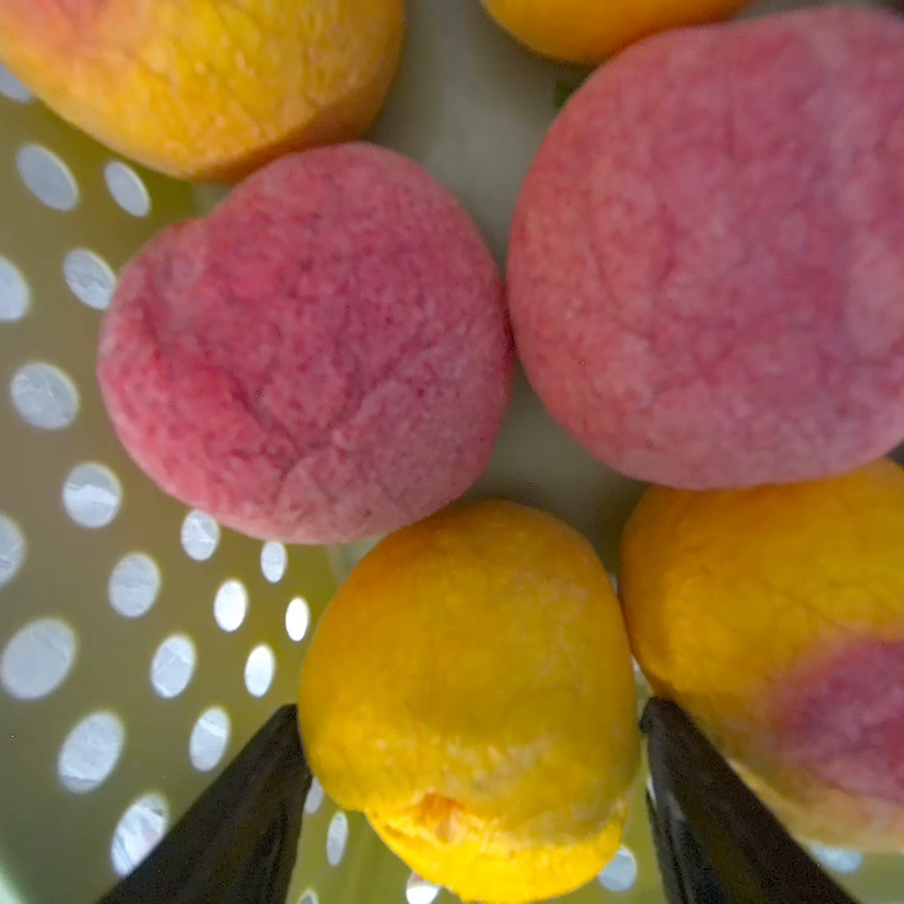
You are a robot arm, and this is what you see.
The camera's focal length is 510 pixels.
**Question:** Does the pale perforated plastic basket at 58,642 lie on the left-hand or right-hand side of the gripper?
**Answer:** left

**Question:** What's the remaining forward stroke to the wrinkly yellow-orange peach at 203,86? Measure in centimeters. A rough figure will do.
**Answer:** 1 centimeter

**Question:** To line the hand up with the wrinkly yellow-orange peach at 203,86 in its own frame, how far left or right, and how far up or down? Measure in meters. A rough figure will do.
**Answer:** left by 0.03 meters, up by 0.10 meters

